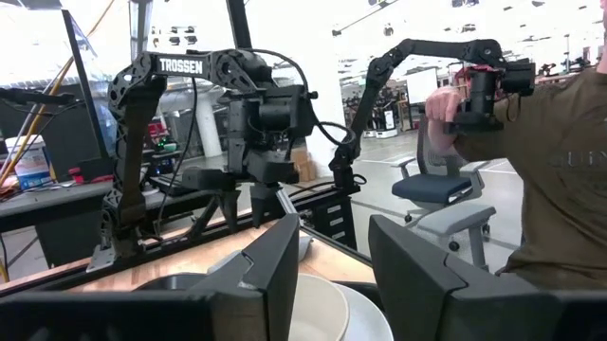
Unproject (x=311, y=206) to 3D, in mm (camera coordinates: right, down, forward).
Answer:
(15, 91, 846)

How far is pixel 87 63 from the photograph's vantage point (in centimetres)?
97.1

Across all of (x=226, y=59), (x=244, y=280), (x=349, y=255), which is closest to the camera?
(x=244, y=280)

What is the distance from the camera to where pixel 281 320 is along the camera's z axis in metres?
0.073

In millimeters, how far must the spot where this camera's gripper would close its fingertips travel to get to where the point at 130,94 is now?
546

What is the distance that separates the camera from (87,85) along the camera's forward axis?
3.124 feet

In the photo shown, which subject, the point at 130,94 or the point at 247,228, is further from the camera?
the point at 247,228

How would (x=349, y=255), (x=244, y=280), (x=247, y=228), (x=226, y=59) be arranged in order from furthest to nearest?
(x=247, y=228) > (x=349, y=255) > (x=226, y=59) > (x=244, y=280)

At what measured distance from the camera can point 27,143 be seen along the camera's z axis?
1111 mm

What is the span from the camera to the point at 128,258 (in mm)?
655

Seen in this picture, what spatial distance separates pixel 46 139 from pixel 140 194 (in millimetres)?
871

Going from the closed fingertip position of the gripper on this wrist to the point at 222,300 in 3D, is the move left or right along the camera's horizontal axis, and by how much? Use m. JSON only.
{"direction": "left", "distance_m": 0.020}

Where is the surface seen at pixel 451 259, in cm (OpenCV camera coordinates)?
(3.4, 2.0, 7.1)

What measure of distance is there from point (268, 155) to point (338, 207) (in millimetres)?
476

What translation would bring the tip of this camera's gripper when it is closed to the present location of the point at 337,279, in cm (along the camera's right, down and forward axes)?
(3.8, 14.9, 37.1)

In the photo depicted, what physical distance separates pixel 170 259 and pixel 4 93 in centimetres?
90.7

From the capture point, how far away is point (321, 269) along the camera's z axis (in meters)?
0.518

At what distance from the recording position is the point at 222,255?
0.651m

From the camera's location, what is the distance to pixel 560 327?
0.116 feet

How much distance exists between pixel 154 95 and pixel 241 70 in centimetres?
22.4

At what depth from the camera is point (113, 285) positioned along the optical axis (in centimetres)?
59.1

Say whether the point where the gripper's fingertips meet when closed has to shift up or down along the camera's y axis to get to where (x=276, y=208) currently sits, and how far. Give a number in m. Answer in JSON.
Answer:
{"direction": "down", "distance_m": 0.076}

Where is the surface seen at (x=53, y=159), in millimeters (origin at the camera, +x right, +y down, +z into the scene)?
(-1001, -53, 1203)

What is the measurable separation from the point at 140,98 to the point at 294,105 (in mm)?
305

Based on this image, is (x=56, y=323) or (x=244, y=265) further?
(x=244, y=265)

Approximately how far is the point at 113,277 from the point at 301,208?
0.450 meters
